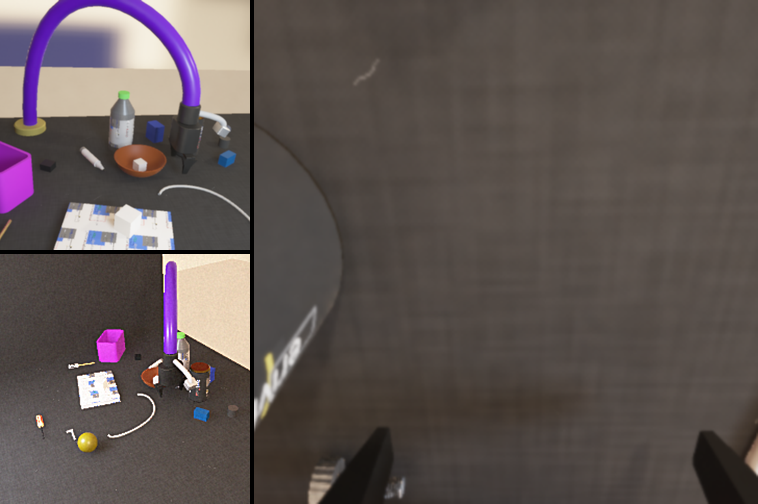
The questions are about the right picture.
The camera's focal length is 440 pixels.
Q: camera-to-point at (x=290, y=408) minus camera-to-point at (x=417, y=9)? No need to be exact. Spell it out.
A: Two inches.
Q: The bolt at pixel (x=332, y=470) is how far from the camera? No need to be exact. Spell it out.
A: Five inches.
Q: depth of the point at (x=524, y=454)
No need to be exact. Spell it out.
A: Five inches.
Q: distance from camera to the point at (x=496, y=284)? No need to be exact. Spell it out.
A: Four inches.
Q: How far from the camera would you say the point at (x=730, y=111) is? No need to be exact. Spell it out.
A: Four inches.
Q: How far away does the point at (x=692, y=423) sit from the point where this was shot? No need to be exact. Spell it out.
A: Five inches.
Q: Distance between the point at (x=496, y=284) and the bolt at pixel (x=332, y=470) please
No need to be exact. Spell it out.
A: Three inches.
